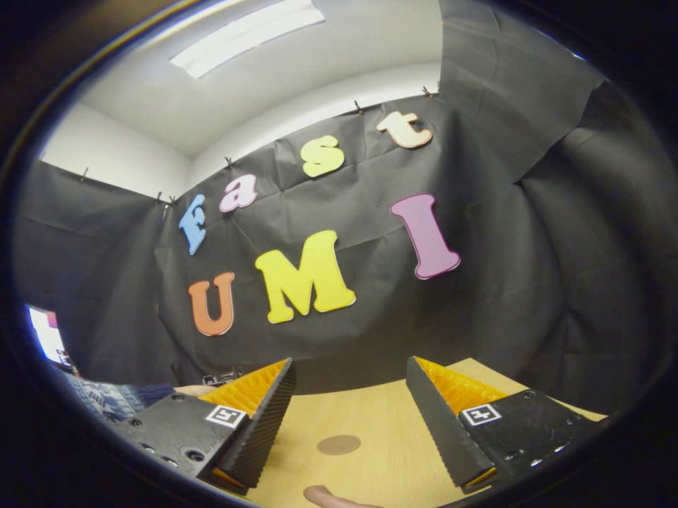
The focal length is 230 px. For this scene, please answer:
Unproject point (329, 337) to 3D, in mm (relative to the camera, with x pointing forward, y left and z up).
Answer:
(690, 34, -307)

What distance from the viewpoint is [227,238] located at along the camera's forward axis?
3.254 ft

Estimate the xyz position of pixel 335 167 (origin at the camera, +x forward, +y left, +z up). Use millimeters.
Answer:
(954, 19, 441)

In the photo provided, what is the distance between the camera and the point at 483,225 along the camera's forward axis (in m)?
0.643

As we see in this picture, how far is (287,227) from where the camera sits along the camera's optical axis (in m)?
0.907

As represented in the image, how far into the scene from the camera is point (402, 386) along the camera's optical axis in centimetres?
57.9

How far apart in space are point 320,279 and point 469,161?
0.768 meters

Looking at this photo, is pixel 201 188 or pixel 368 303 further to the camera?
pixel 201 188

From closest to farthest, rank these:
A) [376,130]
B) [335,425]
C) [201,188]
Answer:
[335,425] → [376,130] → [201,188]

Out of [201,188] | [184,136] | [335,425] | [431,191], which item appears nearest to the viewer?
[335,425]

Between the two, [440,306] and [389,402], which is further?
[440,306]

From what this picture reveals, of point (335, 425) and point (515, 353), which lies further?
point (515, 353)

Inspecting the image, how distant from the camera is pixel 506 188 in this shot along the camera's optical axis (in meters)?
0.621

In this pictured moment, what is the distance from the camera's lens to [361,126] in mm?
1026

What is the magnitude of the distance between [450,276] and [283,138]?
1198 mm

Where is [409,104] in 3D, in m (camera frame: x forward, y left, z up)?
(0.951, -0.374, 0.956)

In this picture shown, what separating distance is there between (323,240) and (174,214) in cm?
118.8

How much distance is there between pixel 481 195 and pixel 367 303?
0.585m

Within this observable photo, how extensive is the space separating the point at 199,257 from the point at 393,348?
1010 mm

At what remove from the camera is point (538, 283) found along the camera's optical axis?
1.711 feet

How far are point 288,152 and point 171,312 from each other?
3.766 feet

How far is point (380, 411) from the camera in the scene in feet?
1.466

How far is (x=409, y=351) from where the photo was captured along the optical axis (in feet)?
2.069
